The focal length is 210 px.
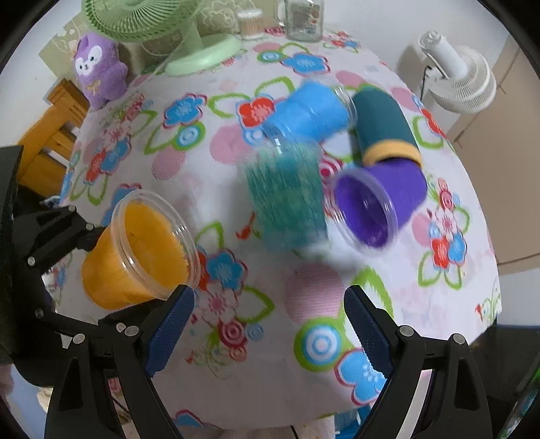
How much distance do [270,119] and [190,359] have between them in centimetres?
25.5

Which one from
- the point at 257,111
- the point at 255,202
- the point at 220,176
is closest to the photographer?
the point at 255,202

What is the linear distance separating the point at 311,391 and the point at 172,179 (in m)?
0.281

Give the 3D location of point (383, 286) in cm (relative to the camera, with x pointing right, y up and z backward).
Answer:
(11.3, -5.5, -17.7)

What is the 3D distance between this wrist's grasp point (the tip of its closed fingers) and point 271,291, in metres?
0.062

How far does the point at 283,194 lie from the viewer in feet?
0.478

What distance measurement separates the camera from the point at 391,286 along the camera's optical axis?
0.577 ft

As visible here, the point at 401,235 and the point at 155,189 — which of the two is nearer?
the point at 401,235

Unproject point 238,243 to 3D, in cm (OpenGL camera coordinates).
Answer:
(-3.0, -1.2, -20.2)

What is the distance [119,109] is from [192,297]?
443mm

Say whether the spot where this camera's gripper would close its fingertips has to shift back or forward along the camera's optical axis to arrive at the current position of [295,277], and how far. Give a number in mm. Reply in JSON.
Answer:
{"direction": "forward", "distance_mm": 60}

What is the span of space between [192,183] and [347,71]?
0.316 meters

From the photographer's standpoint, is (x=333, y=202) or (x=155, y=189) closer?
(x=333, y=202)

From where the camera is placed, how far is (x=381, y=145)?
0.159 metres

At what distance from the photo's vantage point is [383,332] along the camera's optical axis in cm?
7.0

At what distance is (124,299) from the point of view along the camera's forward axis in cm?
10.8

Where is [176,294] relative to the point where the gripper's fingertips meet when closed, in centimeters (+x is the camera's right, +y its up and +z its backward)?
(-5.0, 0.3, 3.1)

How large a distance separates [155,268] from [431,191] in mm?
298

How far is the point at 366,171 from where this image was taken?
0.137m

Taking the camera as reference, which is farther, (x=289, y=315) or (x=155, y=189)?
(x=155, y=189)

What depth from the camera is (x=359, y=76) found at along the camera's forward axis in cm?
25.4

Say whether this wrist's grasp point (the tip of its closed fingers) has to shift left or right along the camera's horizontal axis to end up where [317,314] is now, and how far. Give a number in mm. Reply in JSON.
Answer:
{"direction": "right", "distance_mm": 44}

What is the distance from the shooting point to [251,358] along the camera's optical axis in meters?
0.172

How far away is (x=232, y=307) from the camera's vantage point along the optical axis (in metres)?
0.187

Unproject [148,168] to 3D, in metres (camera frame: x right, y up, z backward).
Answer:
(-0.163, 0.085, -0.241)

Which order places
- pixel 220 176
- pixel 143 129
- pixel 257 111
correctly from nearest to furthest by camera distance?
pixel 220 176
pixel 257 111
pixel 143 129

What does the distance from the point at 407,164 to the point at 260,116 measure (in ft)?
0.612
